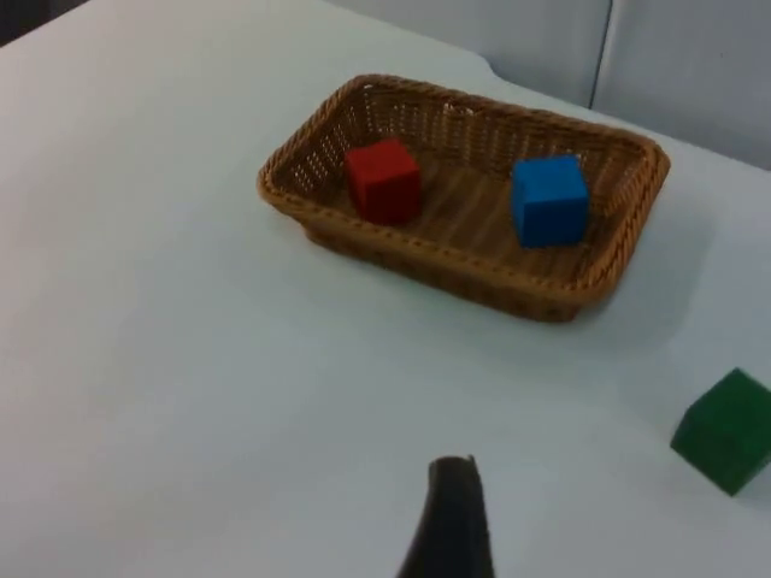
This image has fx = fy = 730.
Query: The arm nudges the green cube at pixel [721, 438] directly toward the red block at pixel [381, 171]. In which image direction does the green cube at pixel [721, 438] move, right or left?
Result: left
Query: Should I advise someone starting from the blue cube at pixel [549, 193] to search to the right in the image for the green cube at pixel [721, 438]?
Result: yes
Query: Starting a slow downward pan at the top of the picture, which would a viewer see before the other: the red block at pixel [381, 171] or the green cube at pixel [721, 438]?
Result: the red block
Query: If this photo were mirrored horizontally, which would appear on the right, the red block at pixel [381, 171] or the blue cube at pixel [549, 193]?
Result: the red block
Query: Shooting from very close at one fixed distance, which of the basket at pixel [466, 139] or the blue cube at pixel [549, 193] would need fewer photos stitched together to cover all of it?
Result: the blue cube
